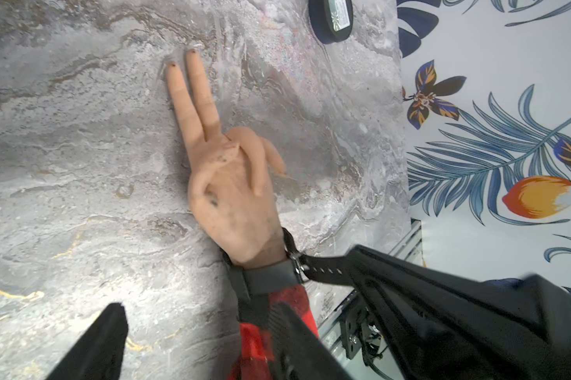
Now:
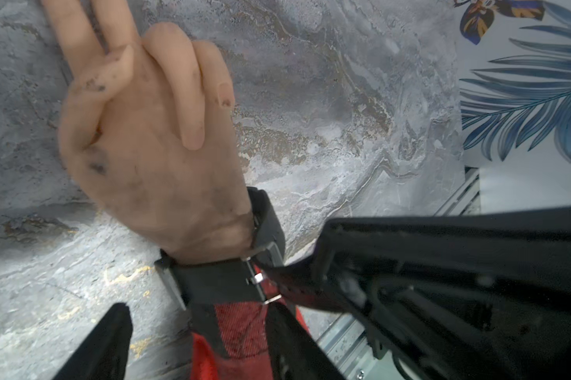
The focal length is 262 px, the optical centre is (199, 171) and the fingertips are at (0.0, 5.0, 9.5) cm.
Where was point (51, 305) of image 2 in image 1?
[169, 276]
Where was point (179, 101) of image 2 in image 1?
[255, 170]
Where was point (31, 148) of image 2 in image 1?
[173, 178]
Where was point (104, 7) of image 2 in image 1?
[207, 115]
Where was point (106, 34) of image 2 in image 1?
[209, 129]
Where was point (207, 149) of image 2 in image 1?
[264, 196]
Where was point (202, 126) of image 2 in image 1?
[265, 184]
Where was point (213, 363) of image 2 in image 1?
[257, 342]
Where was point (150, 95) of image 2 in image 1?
[236, 164]
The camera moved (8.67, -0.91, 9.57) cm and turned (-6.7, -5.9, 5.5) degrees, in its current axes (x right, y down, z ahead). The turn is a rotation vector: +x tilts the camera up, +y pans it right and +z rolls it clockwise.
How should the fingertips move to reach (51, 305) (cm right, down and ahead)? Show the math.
Match in image 1: (169, 276)
Lens distortion: small
With the camera's turn undone = (169, 276) rotated by (6.7, 5.9, -5.5) degrees = (205, 243)
Shift in x = 205 - 51 = 154 px
Pixels from centre = 205 - 199 = 6 px
Depth = (focal length * move right - pixels from centre * move ahead) / shift = (262 * 8.67 - 6 * 9.57) / 154 = (2271.54 - 57.42) / 154 = 2214.12 / 154 = 14.4 cm
Right of the camera ≈ -8.1 cm
Down from the camera ≈ 7.0 cm
Offset = (right, down, depth) - fingertips = (-8.1, 7.0, 14.4) - (0.0, 5.0, 9.5) = (-8.1, 2.0, 4.9) cm
Would closing now pinch that exact spot? no
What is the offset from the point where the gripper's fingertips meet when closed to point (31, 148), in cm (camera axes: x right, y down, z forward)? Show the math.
Match in image 1: (173, 178)
Lens distortion: small
With the camera's turn undone = (173, 178) rotated by (6.7, 5.9, -5.5) degrees = (199, 149)
Shift in x = 199 - 31 = 168 px
Pixels from centre = 199 - 199 = 0 px
Depth = (focal length * move right - pixels from centre * move ahead) / shift = (262 * 8.67 - 0 * 9.57) / 168 = (2271.54 - 0) / 168 = 2271.54 / 168 = 13.5 cm
Right of the camera = (x - centre x) * depth / focal length = (31 - 199) * 13.5 / 262 = -8.7 cm
Down from the camera = (y - centre y) * depth / focal length = (148 - 171) * 13.5 / 262 = -1.2 cm
Offset = (right, down, depth) - fingertips = (-8.7, -1.2, 13.5) - (0.0, 5.0, 9.5) = (-8.7, -6.2, 4.0) cm
Would closing now pinch that exact spot? no
